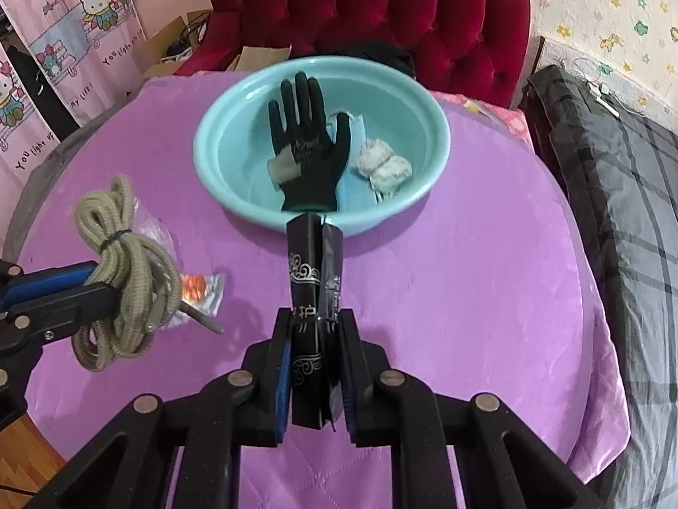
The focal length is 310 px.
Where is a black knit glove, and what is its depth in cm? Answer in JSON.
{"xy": [322, 161], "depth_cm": 35.6}
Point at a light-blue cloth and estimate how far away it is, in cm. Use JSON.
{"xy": [353, 193], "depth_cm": 35.2}
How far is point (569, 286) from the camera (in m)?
0.276
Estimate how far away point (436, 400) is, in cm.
6.7
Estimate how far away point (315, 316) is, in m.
0.098
